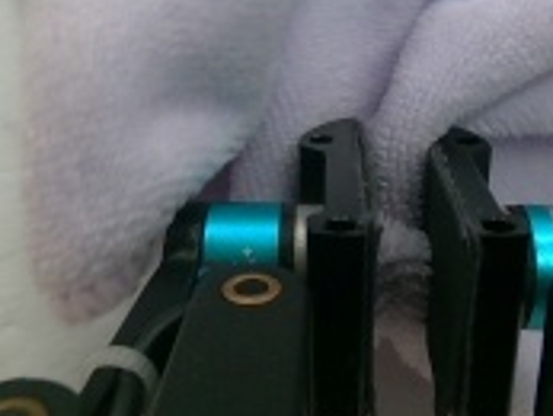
<question>Along the viewing direction, how far away is the spot at pixel 180,222?</question>
<answer>About 8.8 centimeters</answer>
<question>How far is the spot at pixel 4,24 beyond the spot at pixel 477,123 as seen from the camera?</question>
<answer>About 3.9 centimeters</answer>
<question>How far is the spot at pixel 538,161 from where the picture was taken?</question>
<answer>About 10.8 centimeters</answer>
